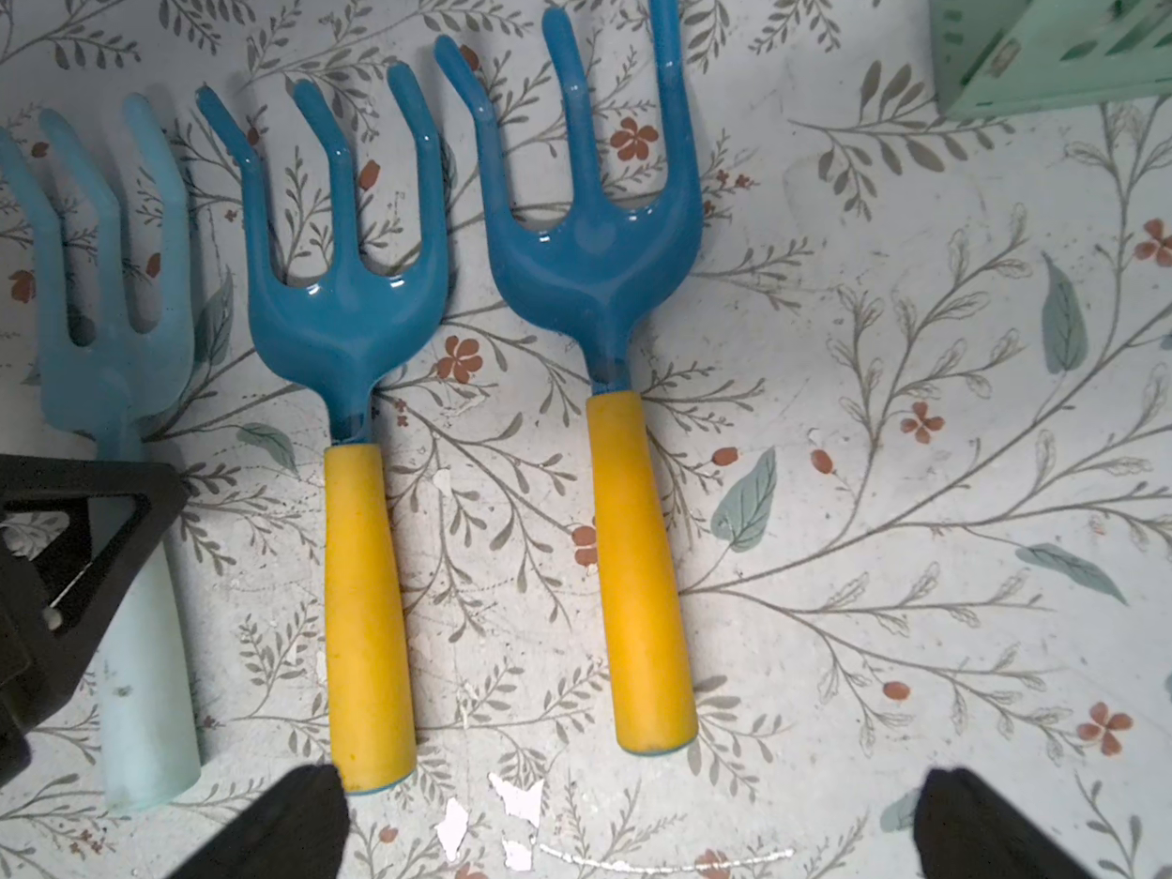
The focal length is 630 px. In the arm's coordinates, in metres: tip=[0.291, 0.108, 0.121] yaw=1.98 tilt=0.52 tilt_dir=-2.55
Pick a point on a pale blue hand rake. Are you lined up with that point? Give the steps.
Pale blue hand rake: at (103, 356)
Going straight down, the gripper lands at: (676, 637)
Offset right in the image ≈ -0.209 m
Offset up in the image ≈ 0.084 m
Image right, in the arm's axes = (cos(yaw), sin(yaw)) = (cos(1.98), sin(1.98)) = (-0.398, 0.917)
Image up, in the arm's axes = (-sin(yaw), cos(yaw)) = (-0.917, -0.398)
Move = offset right × image right + offset up × image up = -0.209 × (-0.398, 0.917) + 0.084 × (-0.917, -0.398) = (0.006, -0.225) m
Goal = tip + move = (0.291, 0.108) + (0.006, -0.225) = (0.297, -0.117) m
Length of the move = √(0.006² + (-0.225)²) = 0.225 m
Lined up (within 0.02 m)? 0.225 ≥ 0.02, so no
